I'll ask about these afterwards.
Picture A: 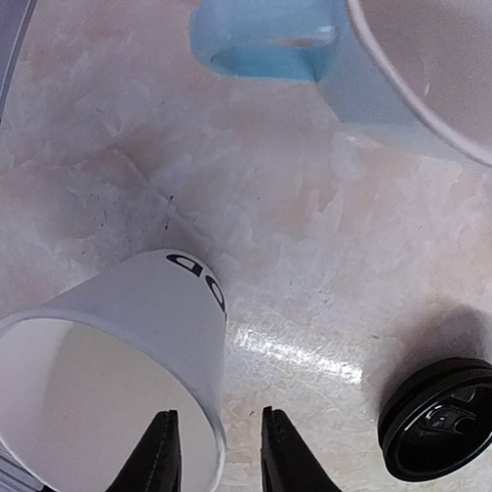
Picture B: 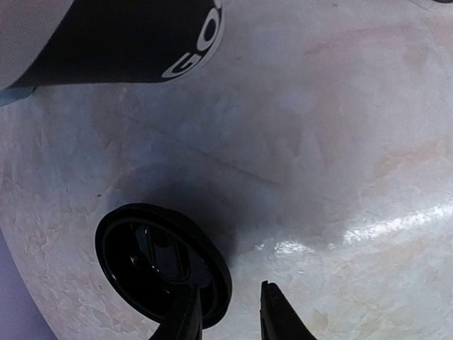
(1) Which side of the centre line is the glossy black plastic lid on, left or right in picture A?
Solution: right
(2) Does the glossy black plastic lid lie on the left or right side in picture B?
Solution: left
